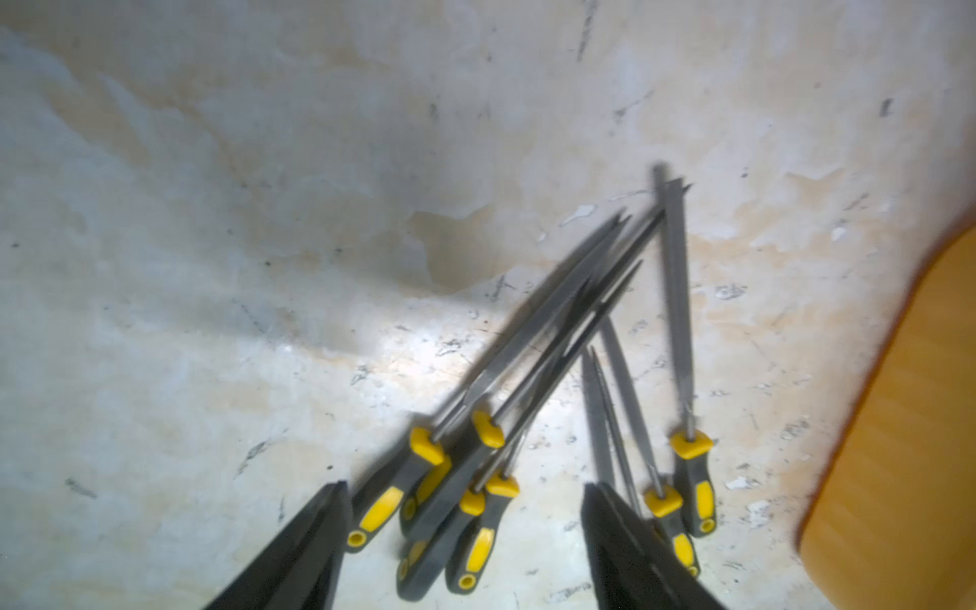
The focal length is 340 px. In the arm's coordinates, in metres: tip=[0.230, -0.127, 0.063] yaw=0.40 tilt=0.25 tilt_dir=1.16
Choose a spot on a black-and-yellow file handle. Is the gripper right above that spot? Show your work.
Black-and-yellow file handle: at (377, 500)
Going straight down, the gripper lands at: (452, 392)
Error right in the image ≈ -0.033 m
Error up in the image ≈ -0.039 m
Image right, in the arm's axes = (cos(yaw), sin(yaw)) = (cos(0.40), sin(0.40)) = (0.921, 0.389)
Image up, in the arm's axes = (-sin(yaw), cos(yaw)) = (-0.389, 0.921)
Move = error right × image right + error up × image up = -0.033 × (0.921, 0.389) + (-0.039) × (-0.389, 0.921) = (-0.015, -0.049) m
Target = tip + move = (0.230, -0.127) + (-0.015, -0.049) = (0.215, -0.176) m
Length of the move = √((-0.015)² + (-0.049)²) = 0.051 m
Lined up (within 0.02 m)? 0.051 ≥ 0.02, so no
